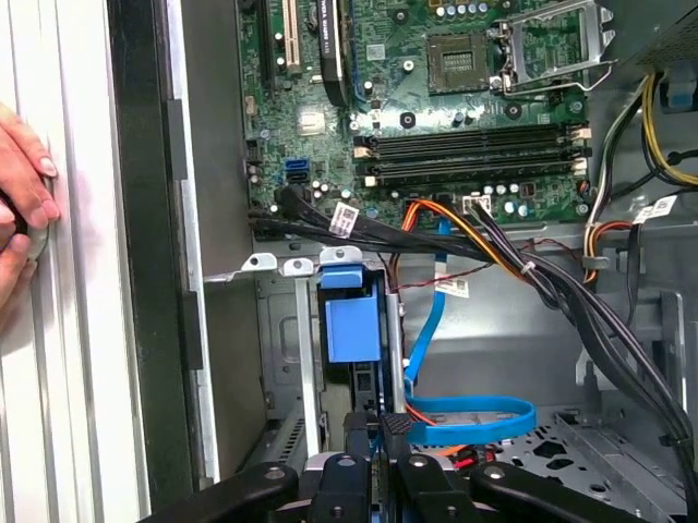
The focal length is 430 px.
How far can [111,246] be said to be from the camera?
35.3 cm

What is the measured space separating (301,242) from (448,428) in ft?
0.66

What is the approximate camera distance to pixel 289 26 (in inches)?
11.97

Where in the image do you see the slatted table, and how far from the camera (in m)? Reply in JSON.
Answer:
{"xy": [87, 381], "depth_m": 0.359}

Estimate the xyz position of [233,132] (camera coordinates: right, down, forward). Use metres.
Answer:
(-0.073, -0.087, 0.279)

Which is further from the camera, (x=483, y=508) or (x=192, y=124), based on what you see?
(x=192, y=124)

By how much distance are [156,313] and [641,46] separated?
299 mm

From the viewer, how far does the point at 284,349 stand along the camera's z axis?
33.7 cm

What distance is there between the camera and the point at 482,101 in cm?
30.9

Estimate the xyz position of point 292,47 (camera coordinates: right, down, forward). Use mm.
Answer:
(-38, -155, 304)

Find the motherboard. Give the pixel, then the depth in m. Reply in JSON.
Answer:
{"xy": [436, 98], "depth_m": 0.311}

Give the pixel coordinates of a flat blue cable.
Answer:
(469, 434)

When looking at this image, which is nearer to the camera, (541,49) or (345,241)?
(345,241)

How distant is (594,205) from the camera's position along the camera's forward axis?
0.971 ft

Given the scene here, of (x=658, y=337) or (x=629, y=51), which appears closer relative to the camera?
(x=629, y=51)

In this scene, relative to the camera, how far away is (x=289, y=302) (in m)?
0.34

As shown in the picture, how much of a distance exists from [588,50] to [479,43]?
0.07 metres

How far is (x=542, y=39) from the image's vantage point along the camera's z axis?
0.30 metres

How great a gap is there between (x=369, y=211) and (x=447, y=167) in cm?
6.3

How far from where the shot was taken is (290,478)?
10.5 centimetres
